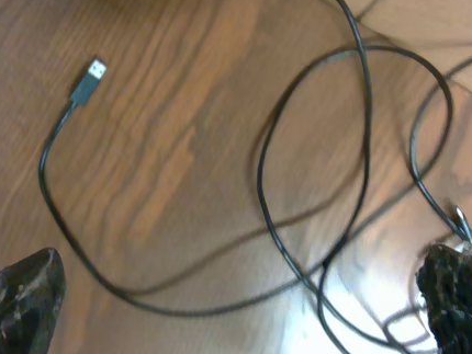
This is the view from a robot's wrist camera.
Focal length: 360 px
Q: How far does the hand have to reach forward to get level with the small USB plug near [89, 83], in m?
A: 0.232
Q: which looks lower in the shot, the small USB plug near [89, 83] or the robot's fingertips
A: the robot's fingertips
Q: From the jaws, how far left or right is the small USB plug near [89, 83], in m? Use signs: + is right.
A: -0.128
